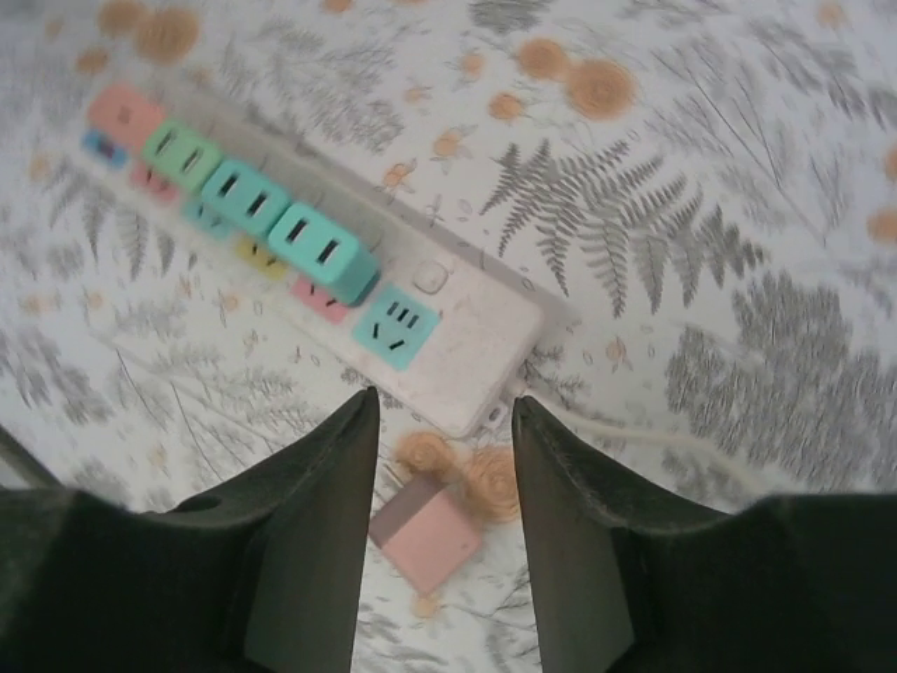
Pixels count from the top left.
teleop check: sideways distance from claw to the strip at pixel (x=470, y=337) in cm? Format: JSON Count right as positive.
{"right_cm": 1.1}

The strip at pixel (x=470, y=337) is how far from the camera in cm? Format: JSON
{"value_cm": 27.4}

